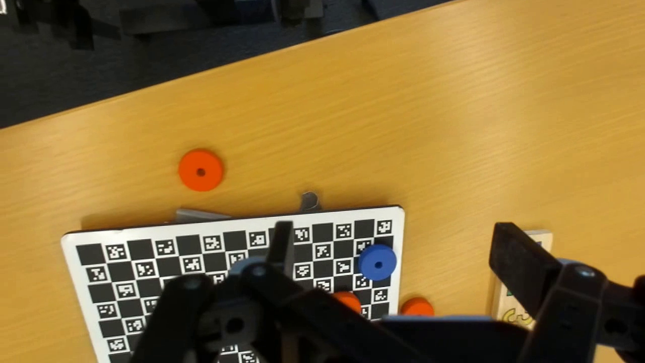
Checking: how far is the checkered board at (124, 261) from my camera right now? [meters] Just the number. 0.323
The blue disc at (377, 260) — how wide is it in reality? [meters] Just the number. 0.037
